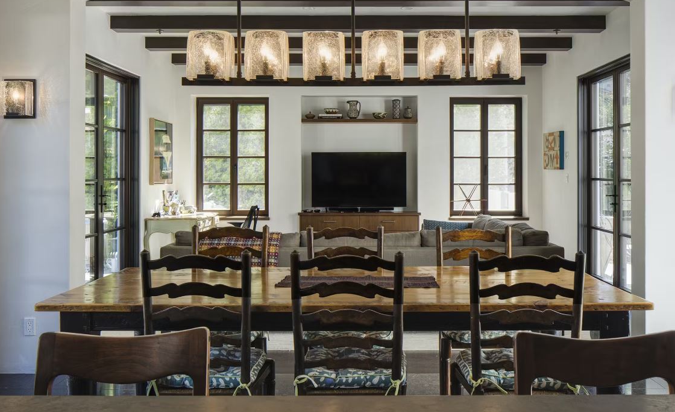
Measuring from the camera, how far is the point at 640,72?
375 centimetres

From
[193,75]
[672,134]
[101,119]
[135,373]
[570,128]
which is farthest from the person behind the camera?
[570,128]

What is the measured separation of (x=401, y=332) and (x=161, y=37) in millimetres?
5460

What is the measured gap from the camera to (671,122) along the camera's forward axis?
3.69 meters

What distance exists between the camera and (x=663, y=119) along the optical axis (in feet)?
12.1

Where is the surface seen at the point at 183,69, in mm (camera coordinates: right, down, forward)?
(-2152, -1914, 8239)

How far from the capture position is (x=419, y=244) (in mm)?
4498

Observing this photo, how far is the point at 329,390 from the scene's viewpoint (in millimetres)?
2234

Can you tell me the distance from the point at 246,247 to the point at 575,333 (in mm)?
2611

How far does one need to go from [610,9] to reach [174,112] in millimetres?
5483

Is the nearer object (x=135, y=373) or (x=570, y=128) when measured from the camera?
(x=135, y=373)

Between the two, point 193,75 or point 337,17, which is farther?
point 337,17

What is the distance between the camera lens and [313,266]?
86.3 inches

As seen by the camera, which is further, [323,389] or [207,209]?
[207,209]

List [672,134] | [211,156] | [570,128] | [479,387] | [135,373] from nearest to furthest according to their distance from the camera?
[135,373] < [479,387] < [672,134] < [570,128] < [211,156]

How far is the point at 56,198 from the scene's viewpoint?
3.85 metres

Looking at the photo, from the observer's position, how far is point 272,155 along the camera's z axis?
27.0 ft

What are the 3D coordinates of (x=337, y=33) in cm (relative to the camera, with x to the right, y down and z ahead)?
(0, -92, 311)

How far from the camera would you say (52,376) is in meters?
1.19

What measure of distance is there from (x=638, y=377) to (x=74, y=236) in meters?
3.61

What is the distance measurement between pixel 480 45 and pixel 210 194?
6063 mm

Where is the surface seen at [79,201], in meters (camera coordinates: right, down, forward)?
(-1.73, -0.03, 3.97)

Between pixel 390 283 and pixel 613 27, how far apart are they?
4.09m
